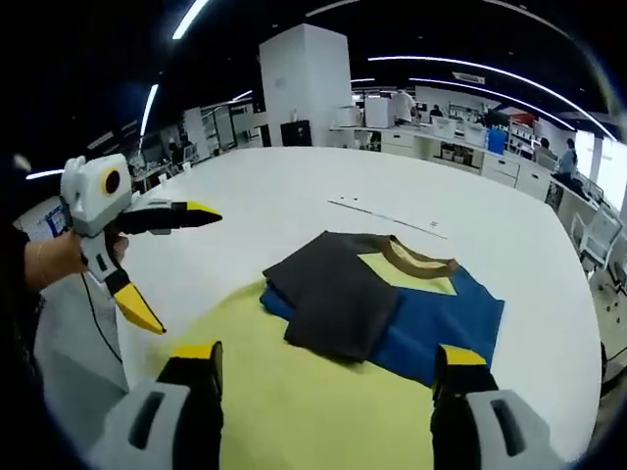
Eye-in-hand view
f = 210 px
How far off is pixel (x=485, y=136) from whoever took this picture?
It's roughly 139.6 centimetres from the lens.

Say which is nearer to the lens: the garment at (x=372, y=295) or the white pillar at (x=305, y=82).
The garment is closest.

Give me the depth of the template at (x=386, y=216).
Depth: 42.7 centimetres.

